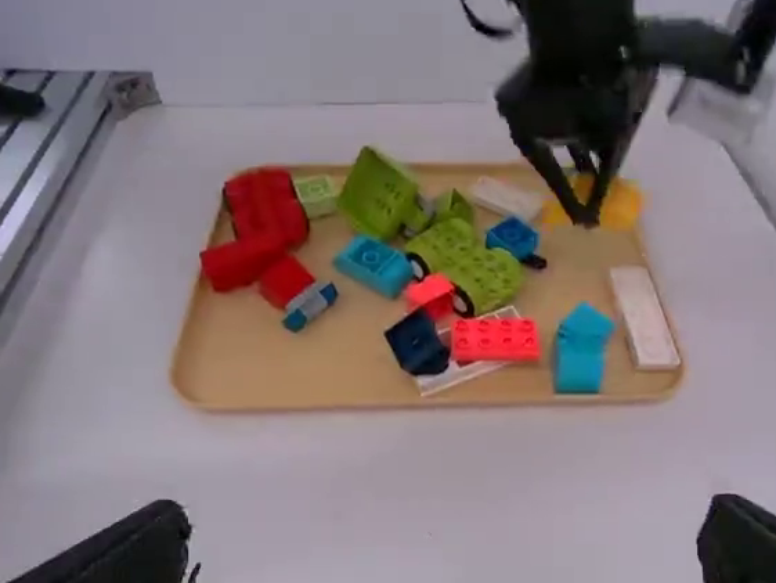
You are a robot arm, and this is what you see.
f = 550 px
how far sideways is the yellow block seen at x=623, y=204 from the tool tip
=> Right 11.5 centimeters.
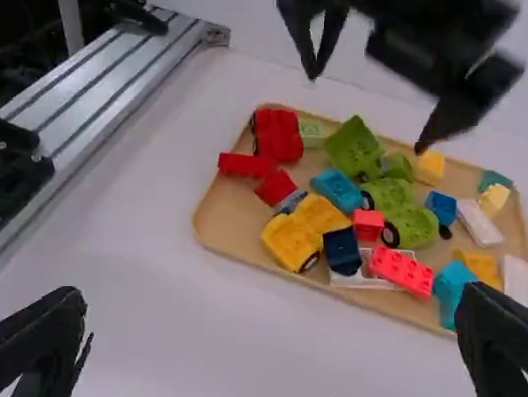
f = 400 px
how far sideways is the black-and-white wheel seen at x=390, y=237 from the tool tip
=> Right 13.1 centimeters.
